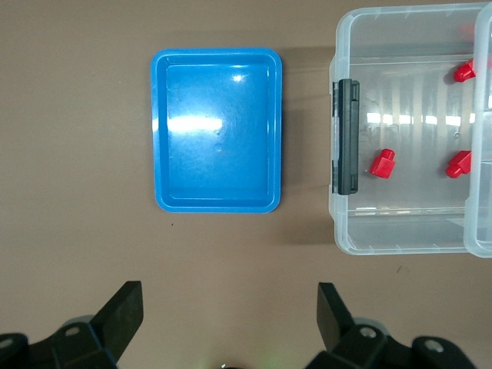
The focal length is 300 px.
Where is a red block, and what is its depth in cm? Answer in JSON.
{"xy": [382, 163], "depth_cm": 59.7}
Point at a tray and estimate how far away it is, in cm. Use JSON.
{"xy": [217, 129], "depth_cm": 63.2}
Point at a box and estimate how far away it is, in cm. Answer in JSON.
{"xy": [400, 231], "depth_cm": 59.6}
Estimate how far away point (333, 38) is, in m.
0.601
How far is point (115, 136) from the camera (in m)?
0.639
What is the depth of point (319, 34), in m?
0.600
